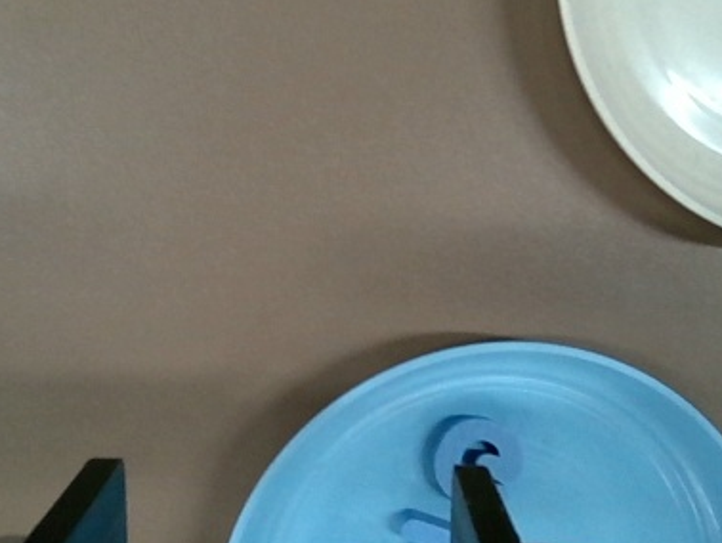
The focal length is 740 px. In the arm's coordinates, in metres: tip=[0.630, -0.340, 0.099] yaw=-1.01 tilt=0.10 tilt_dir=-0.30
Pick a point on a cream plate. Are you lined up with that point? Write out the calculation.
Cream plate: pixel (615, 111)
Going straight down, the gripper lands at: (285, 397)
Gap right in the picture ≈ 0.116 m
Gap up in the picture ≈ 0.100 m
Picture right, in the arm's axes = (cos(yaw), sin(yaw)) = (cos(-1.01), sin(-1.01)) = (0.532, -0.847)
Picture up, in the arm's axes = (-sin(yaw), cos(yaw)) = (0.847, 0.532)
Move = gap right · picture right + gap up · picture up = 0.116 · (0.532, -0.847) + 0.100 · (0.847, 0.532) = (0.146, -0.045) m
Goal = tip + move = (0.630, -0.340) + (0.146, -0.045) = (0.776, -0.385) m
Length of the move = √(0.146² + (-0.045)²) = 0.153 m
Lined up (within 0.02 m)? 0.153 ≥ 0.02, so no
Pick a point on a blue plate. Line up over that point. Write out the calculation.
Blue plate: pixel (673, 454)
Going straight down, the gripper lands at: (285, 397)
Gap right in the picture ≈ 0.138 m
Gap up in the picture ≈ -0.022 m
Picture right, in the arm's axes = (cos(yaw), sin(yaw)) = (cos(-1.01), sin(-1.01)) = (0.532, -0.847)
Picture up, in the arm's axes = (-sin(yaw), cos(yaw)) = (0.847, 0.532)
Move = gap right · picture right + gap up · picture up = 0.138 · (0.532, -0.847) + (-0.022) · (0.847, 0.532) = (0.055, -0.129) m
Goal = tip + move = (0.630, -0.340) + (0.055, -0.129) = (0.685, -0.469) m
Length of the move = √(0.055² + (-0.129)²) = 0.140 m
Lined up before the move (within 0.02 m)? 0.140 ≥ 0.02, so no
